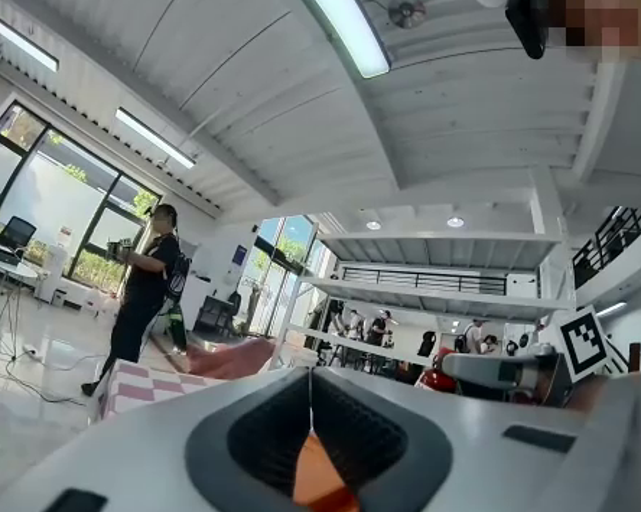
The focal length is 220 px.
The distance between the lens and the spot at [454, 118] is 1551 millimeters.
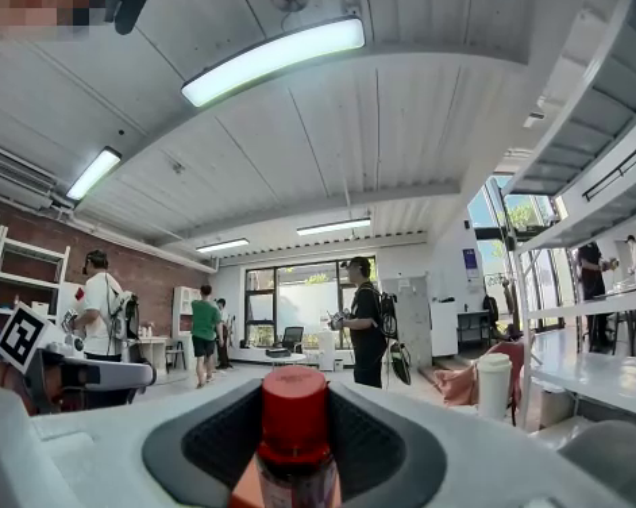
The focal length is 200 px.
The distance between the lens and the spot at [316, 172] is 2549 millimeters.
